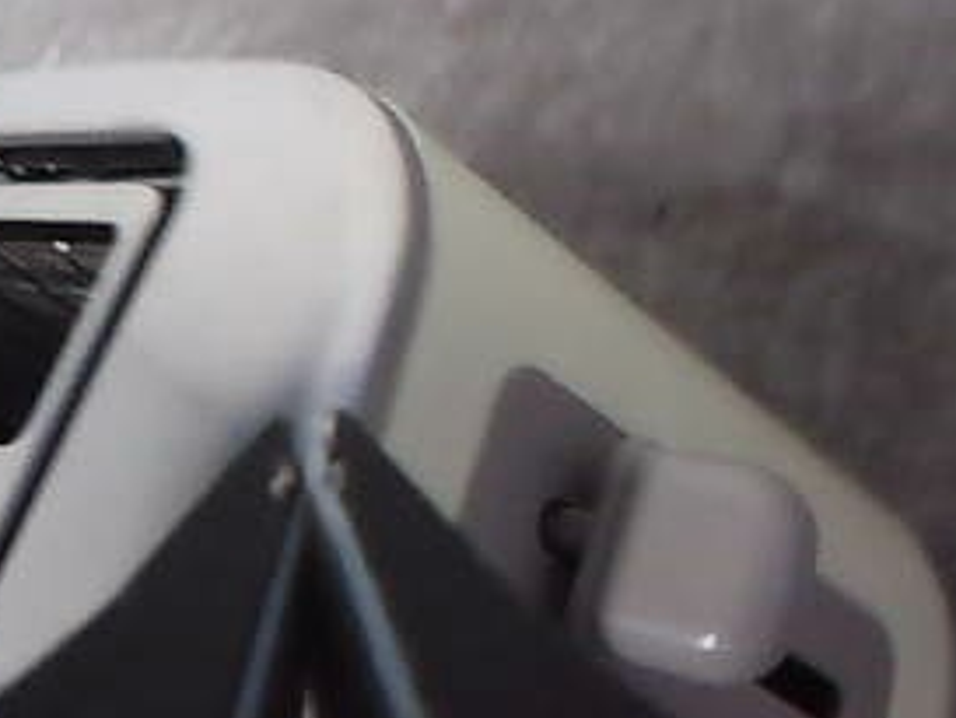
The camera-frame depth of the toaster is 208mm.
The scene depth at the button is 200mm.
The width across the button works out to 28mm.
